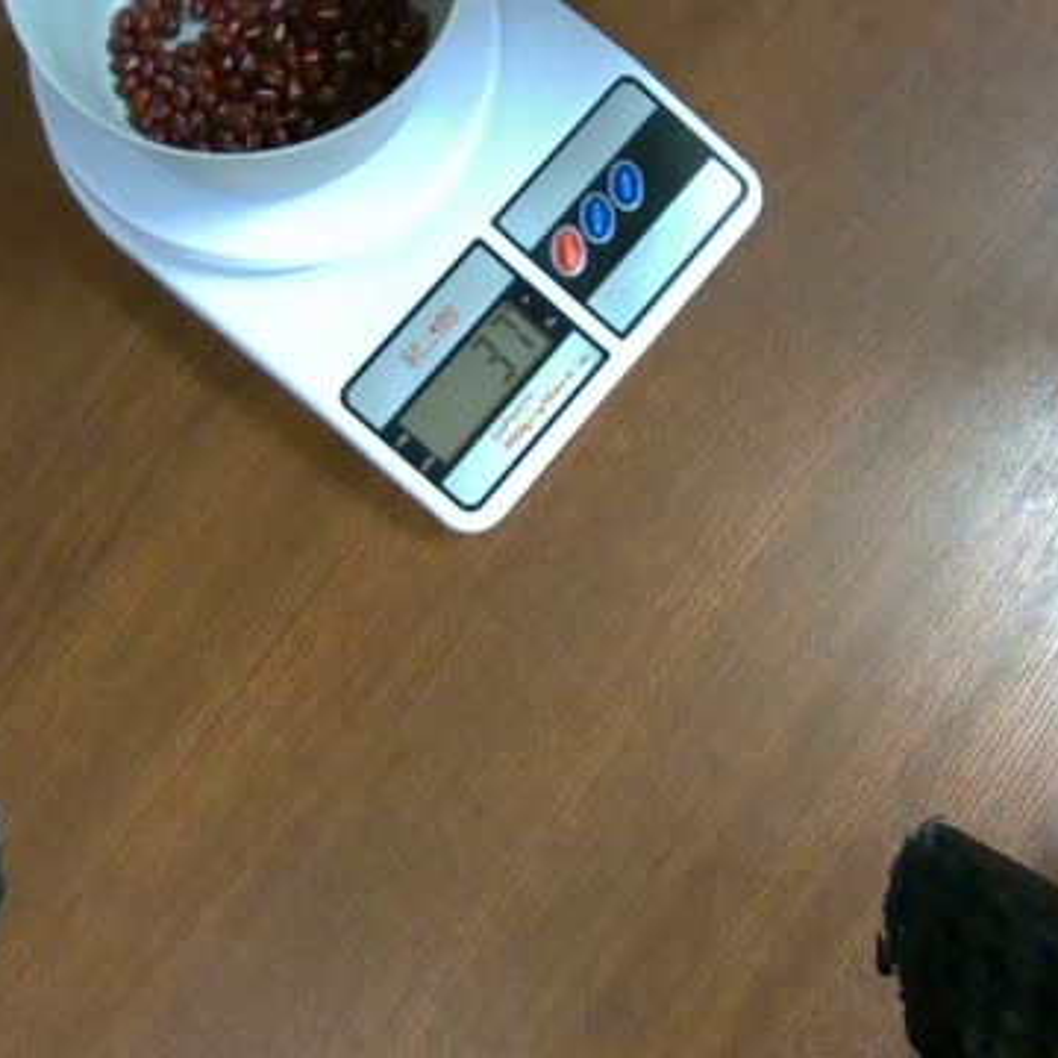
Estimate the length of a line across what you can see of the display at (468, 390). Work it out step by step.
Physical size ≈ 5.1 cm
Endpoints: (424, 442), (530, 320)
Apparent size = √((530 - 424)² + (442 - 320)²) = 162 px
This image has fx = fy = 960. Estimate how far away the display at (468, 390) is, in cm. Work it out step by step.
Depth = focal length · physical size / apparent size = 960 · 5.1 / 162 = 30.2 cm
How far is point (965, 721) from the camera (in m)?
0.305
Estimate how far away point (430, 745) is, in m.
0.301
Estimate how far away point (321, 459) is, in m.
0.311
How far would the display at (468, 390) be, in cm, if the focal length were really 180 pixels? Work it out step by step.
Depth = focal length · physical size / apparent size = 180 · 5.1 / 162 = 5.7 cm
